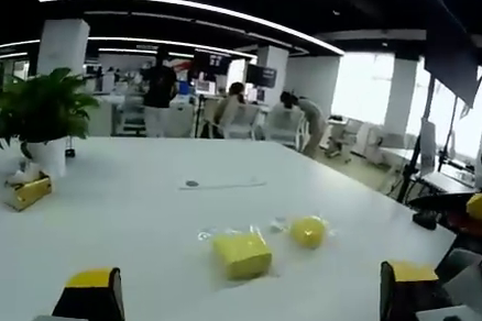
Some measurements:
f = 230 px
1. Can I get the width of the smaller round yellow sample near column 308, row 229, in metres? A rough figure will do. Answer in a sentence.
Width-wise, the smaller round yellow sample near column 308, row 229 comes in at 0.08 m.
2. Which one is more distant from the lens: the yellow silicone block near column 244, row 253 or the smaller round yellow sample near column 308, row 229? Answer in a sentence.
Between the yellow silicone block near column 244, row 253 and the smaller round yellow sample near column 308, row 229, the more distant from the lens is the smaller round yellow sample.
